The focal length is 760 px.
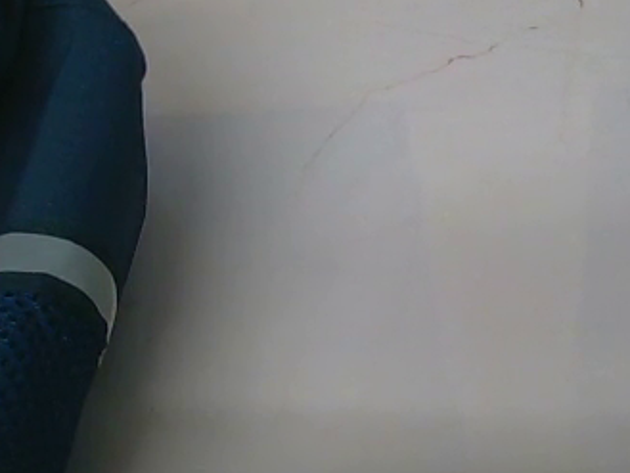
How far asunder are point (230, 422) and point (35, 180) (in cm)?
7.8

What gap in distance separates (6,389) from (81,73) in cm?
9.4

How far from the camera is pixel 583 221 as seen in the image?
0.743 ft

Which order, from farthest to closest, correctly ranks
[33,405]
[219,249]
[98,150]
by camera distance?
[219,249] → [98,150] → [33,405]

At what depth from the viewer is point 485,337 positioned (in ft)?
0.668

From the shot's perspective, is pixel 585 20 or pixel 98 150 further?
pixel 585 20

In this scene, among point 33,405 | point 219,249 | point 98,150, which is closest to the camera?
point 33,405

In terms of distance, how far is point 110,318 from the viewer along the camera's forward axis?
0.612ft

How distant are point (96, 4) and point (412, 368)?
145mm

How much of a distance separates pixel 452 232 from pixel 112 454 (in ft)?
0.390

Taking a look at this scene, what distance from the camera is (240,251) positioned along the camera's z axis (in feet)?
0.822

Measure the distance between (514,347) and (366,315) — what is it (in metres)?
0.044

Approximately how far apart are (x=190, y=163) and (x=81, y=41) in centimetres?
7.6

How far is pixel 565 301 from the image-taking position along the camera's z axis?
0.677 ft

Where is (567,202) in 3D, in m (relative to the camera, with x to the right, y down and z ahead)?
(0.080, -0.011, 0.234)

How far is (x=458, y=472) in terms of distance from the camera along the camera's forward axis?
0.582ft

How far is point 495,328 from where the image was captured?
205 mm

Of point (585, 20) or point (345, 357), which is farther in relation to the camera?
point (585, 20)

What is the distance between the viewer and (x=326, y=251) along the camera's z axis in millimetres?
242

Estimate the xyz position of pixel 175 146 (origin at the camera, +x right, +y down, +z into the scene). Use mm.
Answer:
(-53, -34, 302)

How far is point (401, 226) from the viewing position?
24.2 cm

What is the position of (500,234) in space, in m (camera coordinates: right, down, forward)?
(0.058, -0.001, 0.230)
